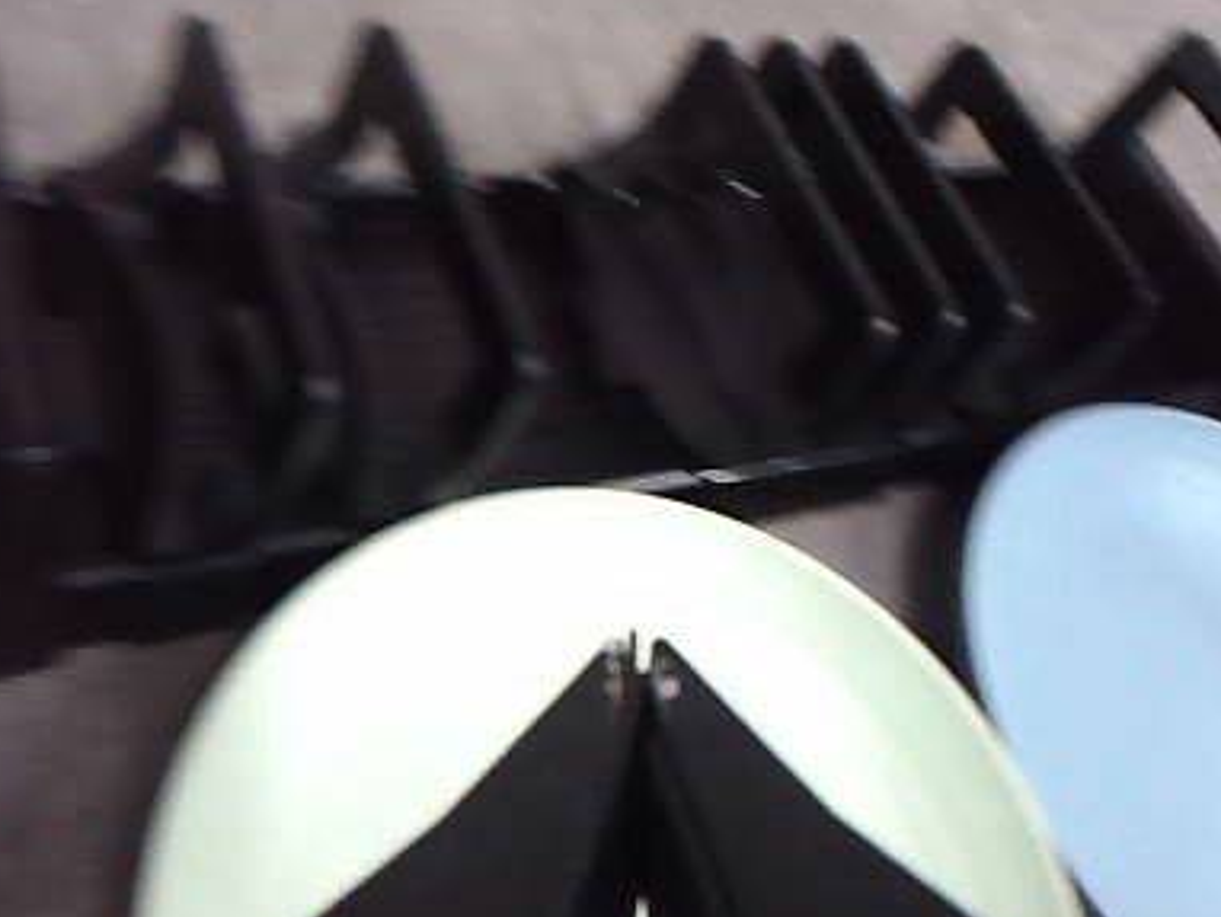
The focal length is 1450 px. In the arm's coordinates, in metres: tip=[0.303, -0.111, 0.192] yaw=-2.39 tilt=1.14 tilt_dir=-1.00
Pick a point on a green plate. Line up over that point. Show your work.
Green plate: at (413, 694)
Spot straight below the gripper: below the picture
Error right in the picture ≈ 0.013 m
Error up in the picture ≈ 0.100 m
Picture right, in the arm's axes = (cos(yaw), sin(yaw)) = (cos(-2.39), sin(-2.39)) = (-0.731, -0.683)
Picture up, in the arm's axes = (-sin(yaw), cos(yaw)) = (0.683, -0.731)
Move = error right × picture right + error up × picture up = 0.013 × (-0.731, -0.683) + 0.100 × (0.683, -0.731) = (0.059, -0.082) m
Target = tip + move = (0.303, -0.111) + (0.059, -0.082) = (0.362, -0.193) m
Length of the move = √(0.059² + (-0.082)²) = 0.101 m
Lined up before moving (within 0.02 m)? 0.101 ≥ 0.02, so no
